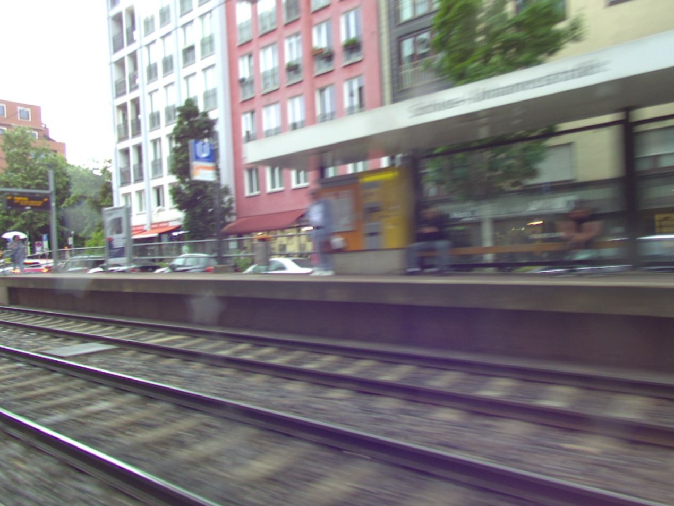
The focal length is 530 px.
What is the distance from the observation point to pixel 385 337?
359 inches

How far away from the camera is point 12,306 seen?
1777 centimetres

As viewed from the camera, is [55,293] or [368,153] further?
[55,293]

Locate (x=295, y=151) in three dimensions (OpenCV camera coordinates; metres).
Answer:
(-0.85, -1.96, 10.56)

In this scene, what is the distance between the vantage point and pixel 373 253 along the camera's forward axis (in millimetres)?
10880

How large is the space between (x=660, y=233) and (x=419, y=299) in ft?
12.0

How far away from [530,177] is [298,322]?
12.4 meters

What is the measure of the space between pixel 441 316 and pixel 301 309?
9.69ft

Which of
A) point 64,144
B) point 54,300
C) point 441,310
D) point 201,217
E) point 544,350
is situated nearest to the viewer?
point 544,350

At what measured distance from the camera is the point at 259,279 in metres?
10.0

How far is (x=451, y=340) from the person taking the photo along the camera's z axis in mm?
8508

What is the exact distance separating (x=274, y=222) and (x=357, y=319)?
1616 cm

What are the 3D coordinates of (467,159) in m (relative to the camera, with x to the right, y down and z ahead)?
(3.82, -2.71, 16.14)

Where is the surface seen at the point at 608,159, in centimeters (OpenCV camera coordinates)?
(874, -293, 1800)

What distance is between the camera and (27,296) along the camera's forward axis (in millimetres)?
18417

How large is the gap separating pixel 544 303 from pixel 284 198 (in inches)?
806

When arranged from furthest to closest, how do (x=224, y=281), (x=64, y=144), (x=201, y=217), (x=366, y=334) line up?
(x=64, y=144)
(x=201, y=217)
(x=224, y=281)
(x=366, y=334)

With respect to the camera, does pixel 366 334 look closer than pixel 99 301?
Yes

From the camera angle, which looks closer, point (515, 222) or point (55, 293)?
point (55, 293)

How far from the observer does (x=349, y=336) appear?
9.44 m

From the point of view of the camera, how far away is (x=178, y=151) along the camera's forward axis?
25.5 meters

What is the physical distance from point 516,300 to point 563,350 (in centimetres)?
108

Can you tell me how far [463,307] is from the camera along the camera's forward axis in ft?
27.4
